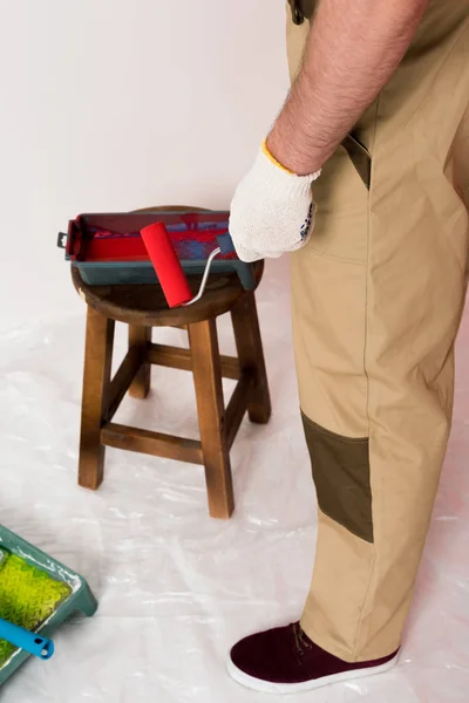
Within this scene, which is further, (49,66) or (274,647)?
(49,66)

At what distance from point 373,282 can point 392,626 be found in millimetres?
528

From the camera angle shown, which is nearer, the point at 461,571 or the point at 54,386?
the point at 461,571

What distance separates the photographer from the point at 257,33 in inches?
53.1

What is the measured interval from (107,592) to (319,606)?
1.19 ft

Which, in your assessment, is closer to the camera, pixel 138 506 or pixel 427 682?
pixel 427 682

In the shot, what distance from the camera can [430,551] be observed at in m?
1.21

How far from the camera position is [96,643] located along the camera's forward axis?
1090 millimetres

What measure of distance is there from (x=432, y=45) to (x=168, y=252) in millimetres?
444

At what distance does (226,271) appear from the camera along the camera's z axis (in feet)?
3.57

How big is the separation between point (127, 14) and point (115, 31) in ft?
0.12

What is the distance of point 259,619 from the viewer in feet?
3.68

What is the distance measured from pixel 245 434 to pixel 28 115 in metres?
0.76

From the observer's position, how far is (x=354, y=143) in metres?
0.67

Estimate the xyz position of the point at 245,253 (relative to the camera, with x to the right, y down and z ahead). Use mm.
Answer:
(13, -112, 815)

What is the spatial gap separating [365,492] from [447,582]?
16.0 inches

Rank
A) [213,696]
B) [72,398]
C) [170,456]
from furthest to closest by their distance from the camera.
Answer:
[72,398]
[170,456]
[213,696]

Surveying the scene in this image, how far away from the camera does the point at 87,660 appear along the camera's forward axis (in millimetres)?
1070

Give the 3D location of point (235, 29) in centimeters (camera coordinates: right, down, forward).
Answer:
(0, -60, 133)

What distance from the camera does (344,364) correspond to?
793 mm

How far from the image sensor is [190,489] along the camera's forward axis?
1324 mm

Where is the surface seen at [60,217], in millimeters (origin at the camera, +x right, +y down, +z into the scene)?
(-374, -289, 1531)

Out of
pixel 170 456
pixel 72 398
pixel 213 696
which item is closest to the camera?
pixel 213 696
